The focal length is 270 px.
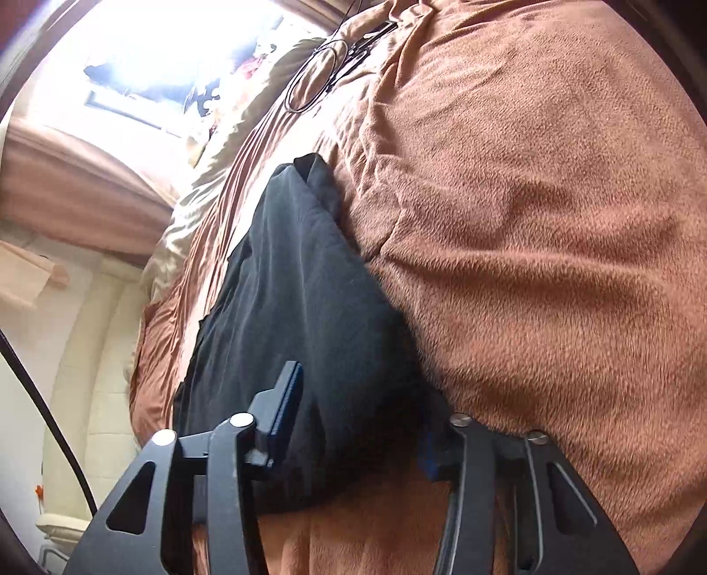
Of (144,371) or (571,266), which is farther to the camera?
(144,371)

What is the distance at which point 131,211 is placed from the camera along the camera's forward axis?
47.29 inches

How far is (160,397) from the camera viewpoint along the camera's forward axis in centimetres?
74.8

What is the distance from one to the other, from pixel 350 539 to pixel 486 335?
0.117m

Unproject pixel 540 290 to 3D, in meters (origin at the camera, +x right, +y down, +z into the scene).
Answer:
(0.068, -0.003, 0.083)

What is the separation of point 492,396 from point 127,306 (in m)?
1.859

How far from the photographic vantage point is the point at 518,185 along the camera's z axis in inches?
3.70

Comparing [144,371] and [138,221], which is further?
[138,221]

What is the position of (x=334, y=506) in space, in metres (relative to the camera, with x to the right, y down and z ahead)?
(-0.008, 0.106, 0.116)

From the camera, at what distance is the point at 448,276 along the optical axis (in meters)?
0.111

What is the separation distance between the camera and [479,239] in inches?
4.18

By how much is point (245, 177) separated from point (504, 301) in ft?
2.107

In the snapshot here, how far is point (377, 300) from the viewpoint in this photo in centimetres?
11.2

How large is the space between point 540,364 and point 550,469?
0.036 meters

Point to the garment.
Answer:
(317,317)

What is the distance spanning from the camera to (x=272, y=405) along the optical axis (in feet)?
0.273

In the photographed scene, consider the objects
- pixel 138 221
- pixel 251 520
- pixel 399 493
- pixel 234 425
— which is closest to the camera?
pixel 251 520

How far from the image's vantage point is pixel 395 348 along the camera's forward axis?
0.099 meters
